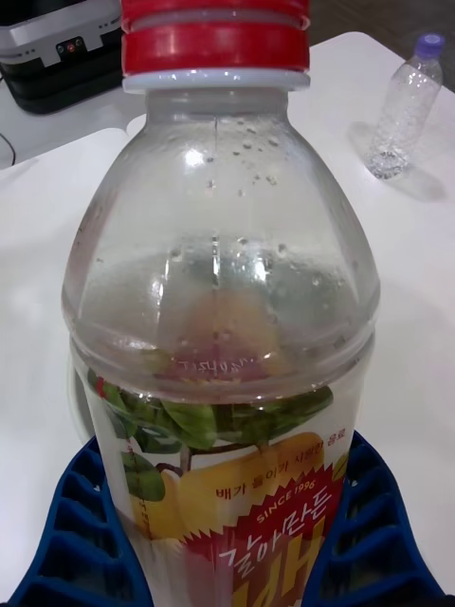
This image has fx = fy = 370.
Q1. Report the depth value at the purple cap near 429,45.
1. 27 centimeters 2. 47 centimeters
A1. 2.

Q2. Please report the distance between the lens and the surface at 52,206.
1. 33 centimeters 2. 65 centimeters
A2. 2.

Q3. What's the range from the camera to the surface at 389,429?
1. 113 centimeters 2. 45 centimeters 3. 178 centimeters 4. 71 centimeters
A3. 2.

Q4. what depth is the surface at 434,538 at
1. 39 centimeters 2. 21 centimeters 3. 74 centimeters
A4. 1.

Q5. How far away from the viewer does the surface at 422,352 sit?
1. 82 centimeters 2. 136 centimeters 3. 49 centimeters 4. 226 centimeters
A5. 3.

